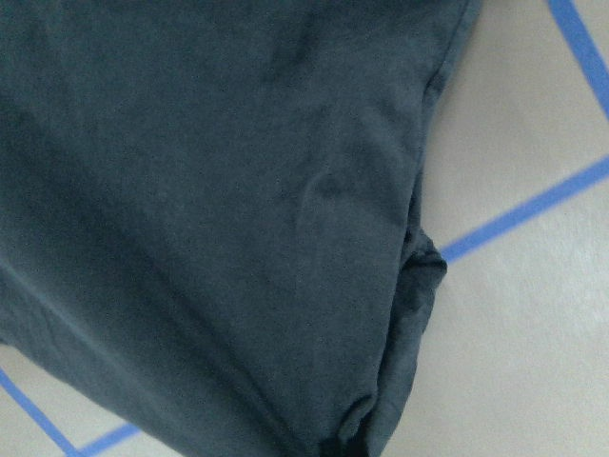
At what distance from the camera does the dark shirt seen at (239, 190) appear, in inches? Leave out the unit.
9.0
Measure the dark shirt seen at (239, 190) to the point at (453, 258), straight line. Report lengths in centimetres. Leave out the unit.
12.0
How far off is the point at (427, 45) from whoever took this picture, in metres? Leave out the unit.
0.205
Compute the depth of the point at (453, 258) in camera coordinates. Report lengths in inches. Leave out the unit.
9.3
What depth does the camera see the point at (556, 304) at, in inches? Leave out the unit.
9.4
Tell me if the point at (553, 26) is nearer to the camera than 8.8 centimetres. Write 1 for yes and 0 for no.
0
